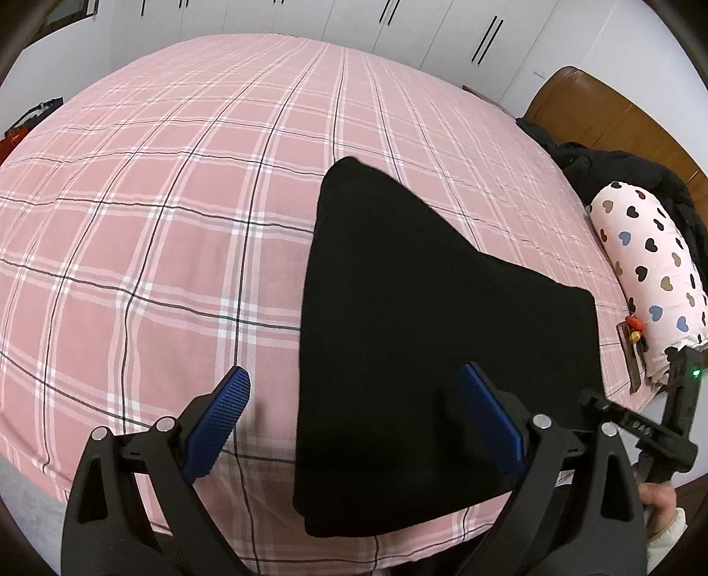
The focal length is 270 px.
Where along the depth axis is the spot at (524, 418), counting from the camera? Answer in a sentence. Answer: In this image, the depth of the spot at (524, 418) is roughly 68 mm.
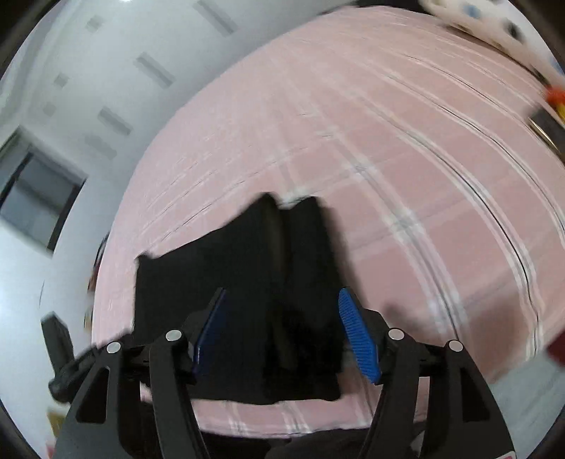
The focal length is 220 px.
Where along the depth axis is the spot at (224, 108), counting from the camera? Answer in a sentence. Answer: In this image, the depth of the spot at (224, 108) is roughly 572 mm.
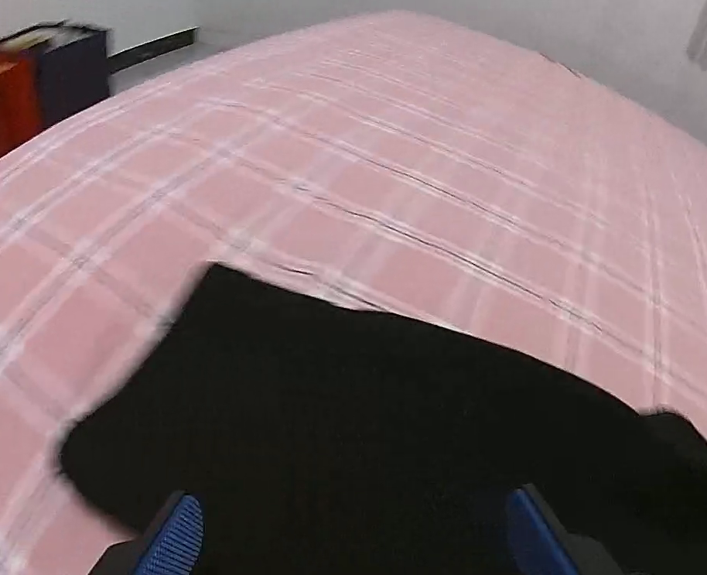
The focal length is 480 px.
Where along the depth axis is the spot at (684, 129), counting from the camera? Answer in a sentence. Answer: In this image, the depth of the spot at (684, 129) is roughly 1478 mm.
